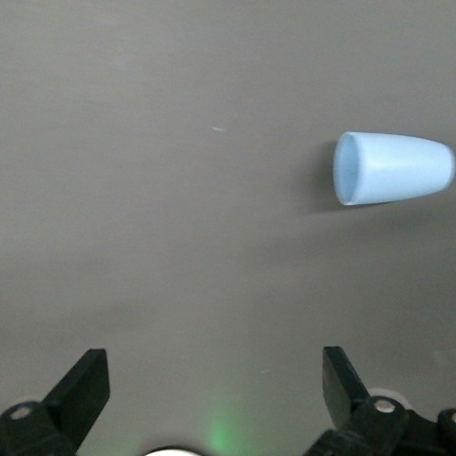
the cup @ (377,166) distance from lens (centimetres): 35.6
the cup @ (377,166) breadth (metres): 0.066
